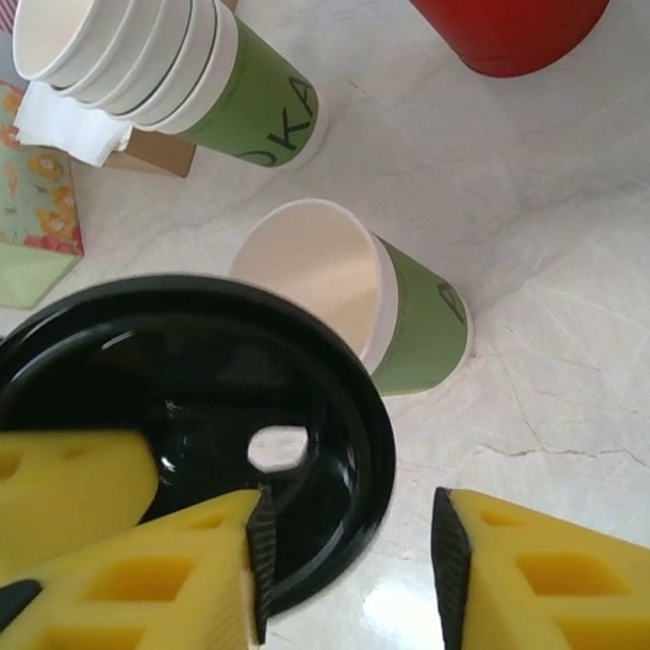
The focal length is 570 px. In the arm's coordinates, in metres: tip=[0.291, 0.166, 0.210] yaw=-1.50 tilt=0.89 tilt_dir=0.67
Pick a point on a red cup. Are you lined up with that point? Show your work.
Red cup: at (512, 12)
Going straight down, the gripper lands at: (611, 468)
Error right in the image ≈ -0.010 m
Error up in the image ≈ 0.204 m
Image right, in the arm's axes = (cos(yaw), sin(yaw)) = (cos(-1.50), sin(-1.50)) = (0.071, -0.997)
Image up, in the arm's axes = (-sin(yaw), cos(yaw)) = (0.997, 0.071)
Move = error right * image right + error up * image up = -0.010 * (0.071, -0.997) + 0.204 * (0.997, 0.071) = (0.203, 0.024) m
New position = tip + move = (0.291, 0.166) + (0.203, 0.024) = (0.494, 0.190) m
Length of the move = sqrt(0.203^2 + 0.024^2) = 0.204 m
Lined up (within 0.02 m)? 0.204 >= 0.02, so no
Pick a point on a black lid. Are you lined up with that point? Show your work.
Black lid: at (196, 363)
Going straight down, the gripper lands at: (611, 468)
Error right in the image ≈ -0.036 m
Error up in the image ≈ 0.028 m
Image right, in the arm's axes = (cos(yaw), sin(yaw)) = (cos(-1.50), sin(-1.50)) = (0.071, -0.997)
Image up, in the arm's axes = (-sin(yaw), cos(yaw)) = (0.997, 0.071)
Move = error right * image right + error up * image up = -0.036 * (0.071, -0.997) + 0.028 * (0.997, 0.071) = (0.025, 0.038) m
New position = tip + move = (0.291, 0.166) + (0.025, 0.038) = (0.316, 0.204) m
Length of the move = sqrt(0.025^2 + 0.038^2) = 0.045 m
Lined up (within 0.02 m)? 0.045 >= 0.02, so no
